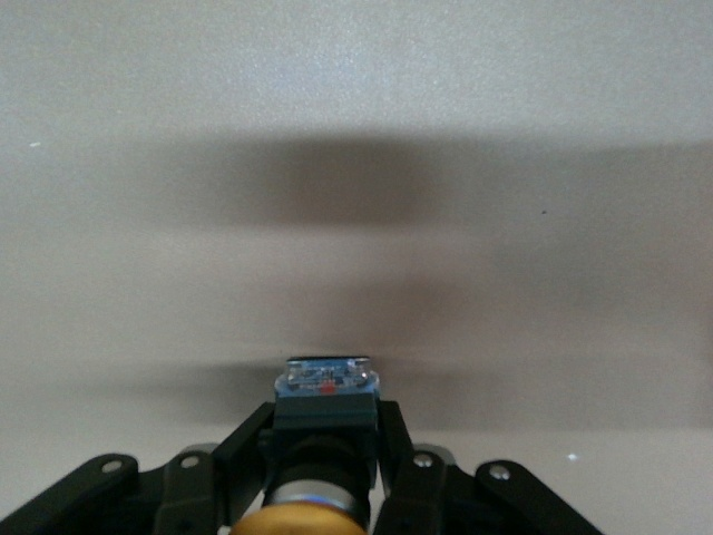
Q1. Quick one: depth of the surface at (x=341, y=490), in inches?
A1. 4.3

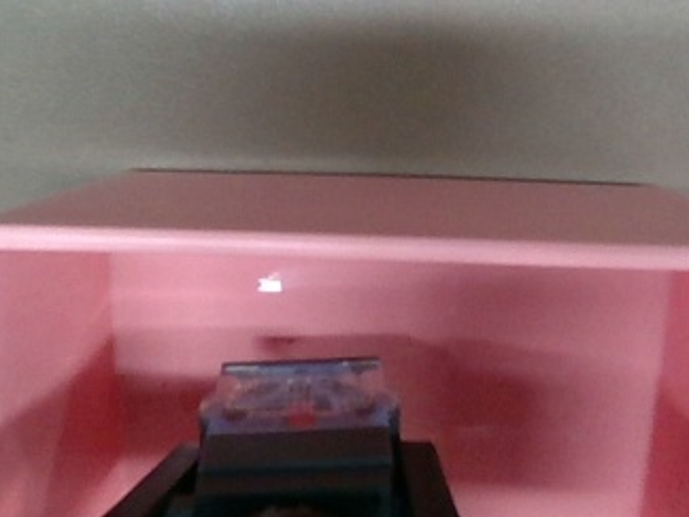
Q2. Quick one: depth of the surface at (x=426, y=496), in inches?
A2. 5.4

